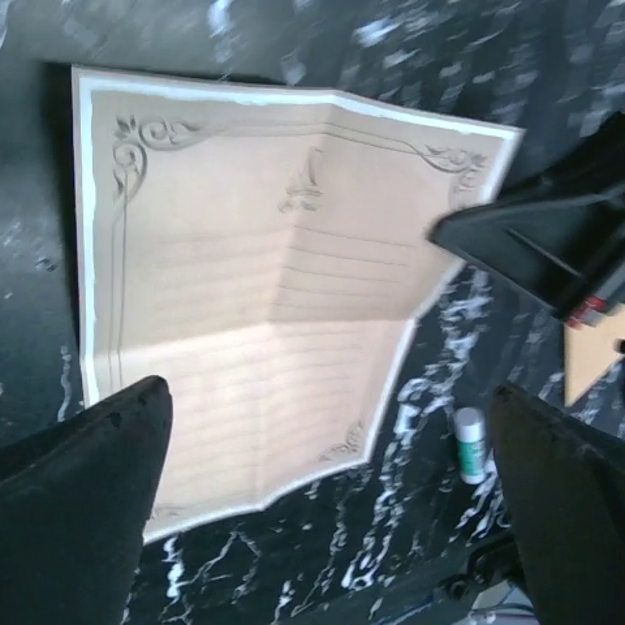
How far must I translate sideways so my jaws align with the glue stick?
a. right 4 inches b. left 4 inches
a
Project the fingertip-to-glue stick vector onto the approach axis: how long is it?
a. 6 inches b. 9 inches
a
